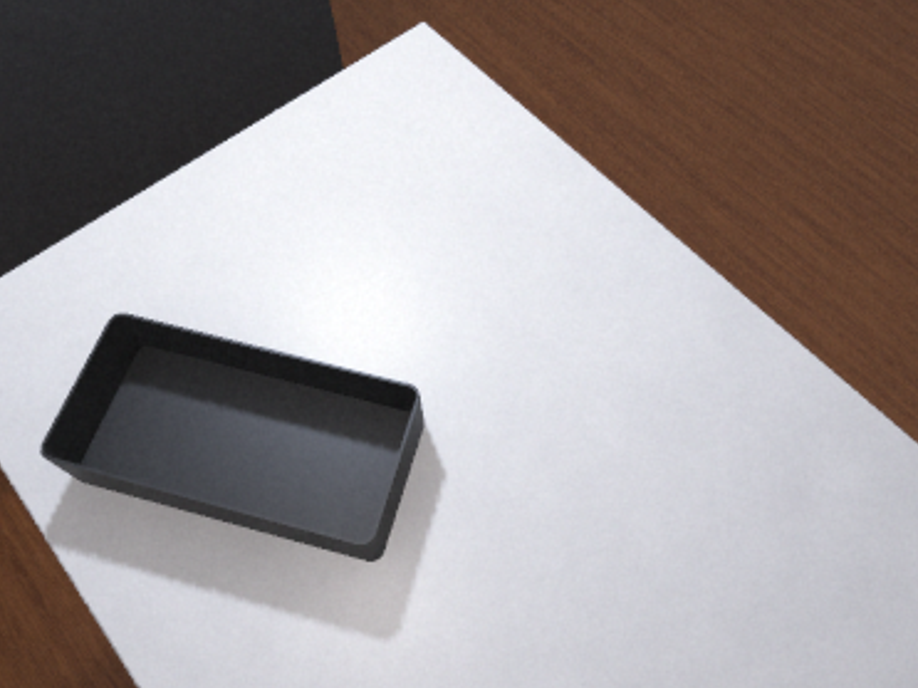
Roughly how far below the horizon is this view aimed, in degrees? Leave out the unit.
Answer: 64
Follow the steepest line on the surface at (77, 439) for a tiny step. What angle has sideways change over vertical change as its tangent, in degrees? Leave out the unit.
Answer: 1
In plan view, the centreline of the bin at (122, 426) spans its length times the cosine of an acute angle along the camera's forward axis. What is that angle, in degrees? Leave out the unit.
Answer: 72
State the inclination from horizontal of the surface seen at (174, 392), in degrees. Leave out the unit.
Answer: 0
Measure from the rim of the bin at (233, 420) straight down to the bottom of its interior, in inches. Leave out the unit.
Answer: 2.2
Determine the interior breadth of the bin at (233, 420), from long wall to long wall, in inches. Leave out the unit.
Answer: 4.8
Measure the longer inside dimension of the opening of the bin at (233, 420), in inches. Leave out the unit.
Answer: 10.1
